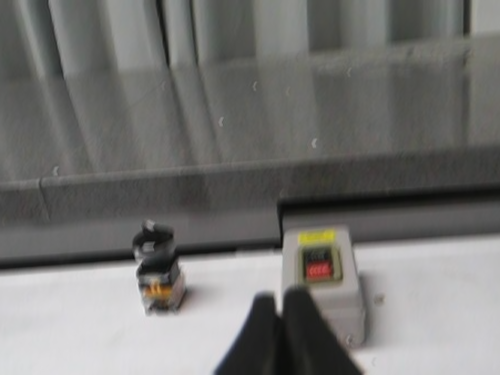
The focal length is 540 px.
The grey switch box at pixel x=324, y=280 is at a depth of 39.0 cm.
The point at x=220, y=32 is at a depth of 109.2 cm.
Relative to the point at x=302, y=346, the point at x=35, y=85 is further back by 98.6 cm.
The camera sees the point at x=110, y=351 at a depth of 43.5 cm.
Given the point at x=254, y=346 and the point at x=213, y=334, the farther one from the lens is the point at x=213, y=334.
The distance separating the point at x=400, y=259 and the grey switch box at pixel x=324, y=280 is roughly 13.8 cm.
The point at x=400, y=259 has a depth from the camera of 49.9 cm.
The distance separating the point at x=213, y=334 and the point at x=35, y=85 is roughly 80.4 cm.
